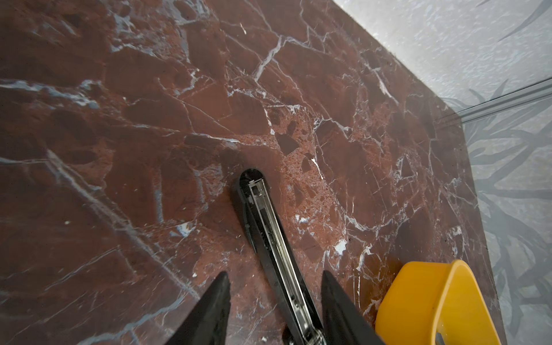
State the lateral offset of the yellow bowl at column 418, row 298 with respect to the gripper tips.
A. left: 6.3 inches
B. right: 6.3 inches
B.
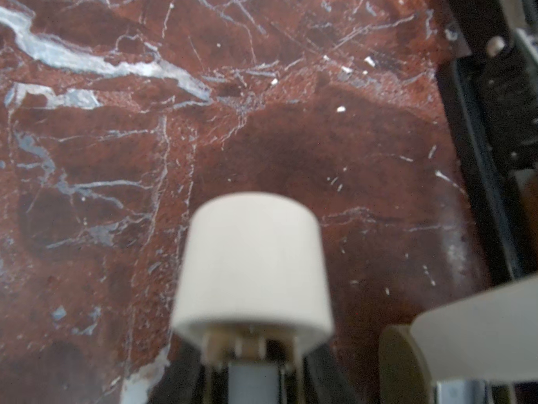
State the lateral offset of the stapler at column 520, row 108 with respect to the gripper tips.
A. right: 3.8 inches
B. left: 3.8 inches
A.
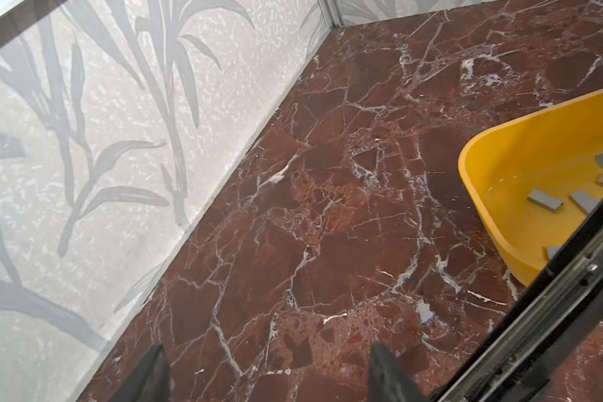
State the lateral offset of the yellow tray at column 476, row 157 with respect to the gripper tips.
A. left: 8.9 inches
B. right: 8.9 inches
B.
